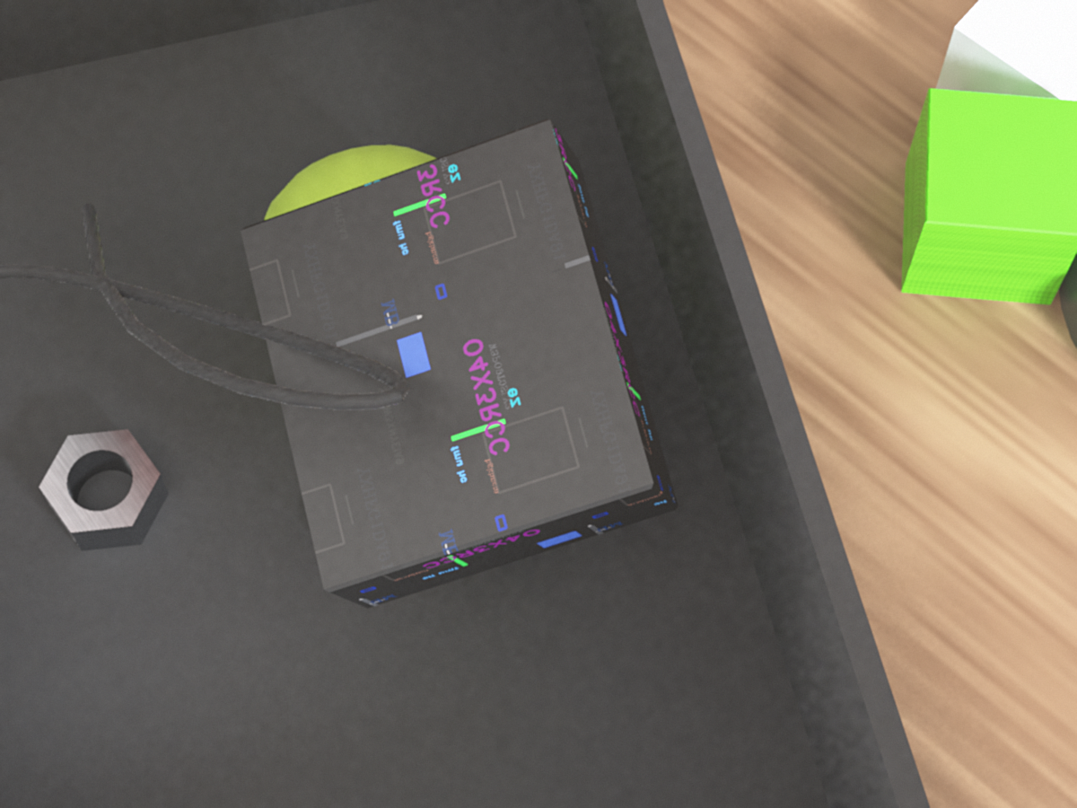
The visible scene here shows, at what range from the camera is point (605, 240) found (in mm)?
570

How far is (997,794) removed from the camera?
0.51m

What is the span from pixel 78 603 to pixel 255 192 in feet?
0.40

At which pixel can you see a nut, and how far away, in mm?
(92,461), 536 mm

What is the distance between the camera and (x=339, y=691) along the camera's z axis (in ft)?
1.71

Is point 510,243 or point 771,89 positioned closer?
point 510,243

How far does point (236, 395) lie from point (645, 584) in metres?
0.12

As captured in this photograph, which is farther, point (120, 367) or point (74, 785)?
point (120, 367)

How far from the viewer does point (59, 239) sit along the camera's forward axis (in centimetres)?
57.0

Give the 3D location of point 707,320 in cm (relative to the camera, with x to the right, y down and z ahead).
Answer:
(4.1, -2.0, 51.9)

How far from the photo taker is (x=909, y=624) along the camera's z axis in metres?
0.53

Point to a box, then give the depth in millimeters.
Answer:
(477, 360), 459 millimeters

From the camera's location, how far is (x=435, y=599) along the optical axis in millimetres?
530

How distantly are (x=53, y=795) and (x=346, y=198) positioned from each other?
0.16m

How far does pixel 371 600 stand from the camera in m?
0.47

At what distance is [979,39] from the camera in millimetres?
562

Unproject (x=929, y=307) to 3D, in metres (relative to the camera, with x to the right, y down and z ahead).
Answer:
(0.103, -0.025, 0.565)

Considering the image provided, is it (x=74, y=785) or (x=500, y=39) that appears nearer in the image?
(x=74, y=785)

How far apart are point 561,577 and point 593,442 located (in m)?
0.09
